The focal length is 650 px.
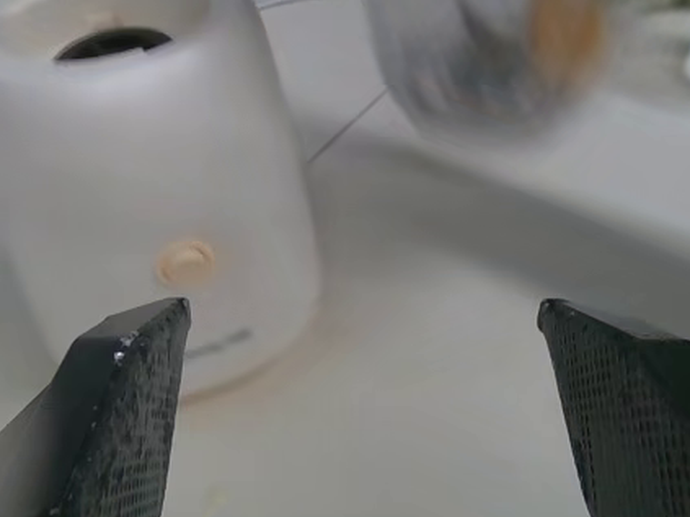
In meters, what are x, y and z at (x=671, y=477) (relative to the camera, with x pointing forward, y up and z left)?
(0.068, -0.023, -0.034)

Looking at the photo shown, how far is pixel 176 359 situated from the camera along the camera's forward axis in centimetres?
9.5

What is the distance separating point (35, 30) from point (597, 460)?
0.775ft

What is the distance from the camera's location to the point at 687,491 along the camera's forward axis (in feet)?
0.215

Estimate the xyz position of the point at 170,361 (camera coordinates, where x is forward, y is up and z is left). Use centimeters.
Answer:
(9.0, -1.5, 2.5)

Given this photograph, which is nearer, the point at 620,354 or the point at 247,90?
the point at 620,354

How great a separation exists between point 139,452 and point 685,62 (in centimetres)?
50.7

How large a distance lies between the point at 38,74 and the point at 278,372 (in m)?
0.158

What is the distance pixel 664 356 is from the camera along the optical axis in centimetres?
7.5

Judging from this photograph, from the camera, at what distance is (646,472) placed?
0.237 ft

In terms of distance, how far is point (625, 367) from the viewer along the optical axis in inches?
3.07

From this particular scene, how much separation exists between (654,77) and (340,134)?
0.230m

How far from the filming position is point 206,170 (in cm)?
22.3

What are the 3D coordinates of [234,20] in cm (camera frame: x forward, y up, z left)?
(22.1, 8.3, 3.9)

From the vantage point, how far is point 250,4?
0.780 feet

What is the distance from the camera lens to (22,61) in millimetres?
202

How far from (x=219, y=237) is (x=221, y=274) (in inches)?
0.69

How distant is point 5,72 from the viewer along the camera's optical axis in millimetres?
198
